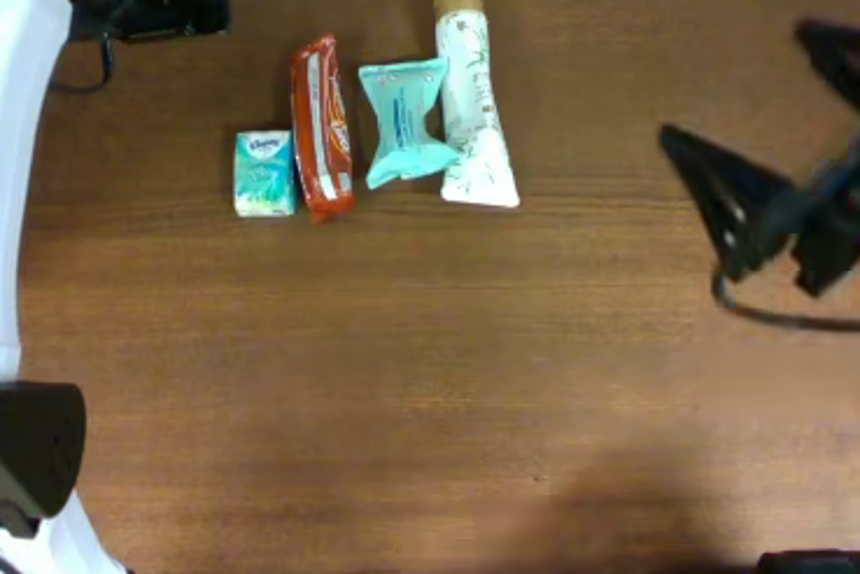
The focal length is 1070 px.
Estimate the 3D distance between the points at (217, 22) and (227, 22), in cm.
0.6
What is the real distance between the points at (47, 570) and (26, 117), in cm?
25.2
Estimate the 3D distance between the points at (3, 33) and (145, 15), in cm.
19.5
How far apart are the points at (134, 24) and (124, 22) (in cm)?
0.6
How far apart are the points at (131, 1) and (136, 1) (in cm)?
0.8
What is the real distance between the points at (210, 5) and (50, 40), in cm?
18.8
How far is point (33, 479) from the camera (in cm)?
46.6
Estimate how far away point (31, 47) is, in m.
0.468
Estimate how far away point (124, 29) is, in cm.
64.2
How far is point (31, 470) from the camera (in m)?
0.462
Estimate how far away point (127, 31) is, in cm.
64.2
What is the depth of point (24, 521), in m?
0.493
